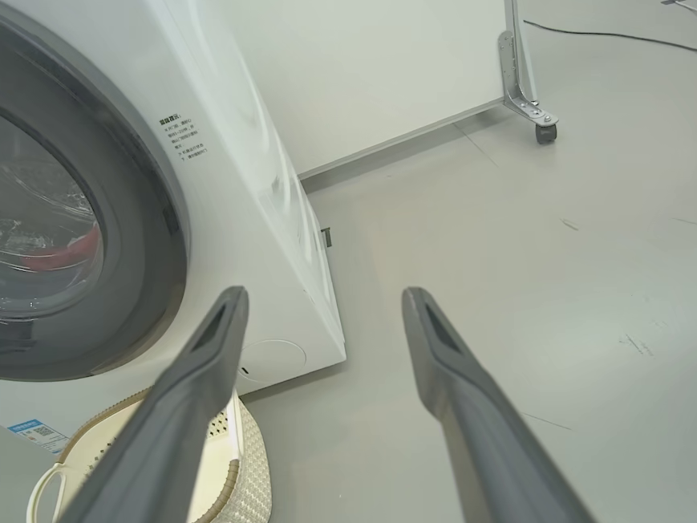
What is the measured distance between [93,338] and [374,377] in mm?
415

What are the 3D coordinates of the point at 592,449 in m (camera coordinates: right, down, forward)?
(0.288, 0.223, 0.474)

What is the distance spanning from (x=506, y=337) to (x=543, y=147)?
1.854 feet

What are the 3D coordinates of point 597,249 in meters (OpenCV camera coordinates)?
(0.419, -0.019, 0.707)

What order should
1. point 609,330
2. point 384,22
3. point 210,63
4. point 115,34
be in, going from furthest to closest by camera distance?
point 384,22 → point 609,330 → point 210,63 → point 115,34

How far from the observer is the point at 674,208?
725mm

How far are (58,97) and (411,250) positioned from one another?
668mm

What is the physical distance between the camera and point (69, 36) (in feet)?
1.05

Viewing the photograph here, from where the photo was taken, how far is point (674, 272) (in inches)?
24.80

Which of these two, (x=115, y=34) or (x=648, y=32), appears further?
(x=648, y=32)

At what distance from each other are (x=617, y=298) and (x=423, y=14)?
2.310 feet

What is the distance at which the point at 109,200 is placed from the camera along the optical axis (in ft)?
1.25

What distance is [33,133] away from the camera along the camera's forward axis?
340 millimetres

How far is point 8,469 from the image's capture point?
69.5cm

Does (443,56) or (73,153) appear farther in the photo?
(443,56)

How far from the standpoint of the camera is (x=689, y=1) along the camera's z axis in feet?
4.33

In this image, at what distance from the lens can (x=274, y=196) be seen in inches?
20.71

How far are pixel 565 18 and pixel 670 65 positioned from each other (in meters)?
0.61

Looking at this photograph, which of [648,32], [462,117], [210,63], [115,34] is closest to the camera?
[115,34]

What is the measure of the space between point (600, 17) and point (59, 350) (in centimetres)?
182.7

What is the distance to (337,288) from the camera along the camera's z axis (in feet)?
2.74

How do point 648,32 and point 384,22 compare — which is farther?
point 648,32

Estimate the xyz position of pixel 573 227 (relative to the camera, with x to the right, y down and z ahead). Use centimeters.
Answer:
(40.8, -6.2, 76.5)
